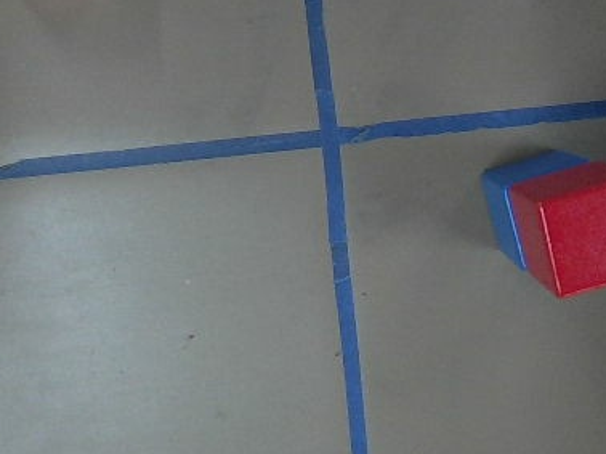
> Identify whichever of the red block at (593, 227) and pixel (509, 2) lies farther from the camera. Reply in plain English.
As for the red block at (593, 227) and pixel (509, 2), the farther away is pixel (509, 2).
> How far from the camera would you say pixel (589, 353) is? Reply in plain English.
The scene depth at pixel (589, 353) is 450 mm.
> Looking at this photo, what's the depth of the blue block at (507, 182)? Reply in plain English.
The distance from the camera to the blue block at (507, 182) is 386 mm.
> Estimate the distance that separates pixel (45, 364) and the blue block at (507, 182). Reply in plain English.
A string stretched from pixel (45, 364) to the blue block at (507, 182) would measure 287 mm.
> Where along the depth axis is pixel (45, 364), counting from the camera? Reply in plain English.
Looking through the camera, pixel (45, 364) is about 450 mm away.
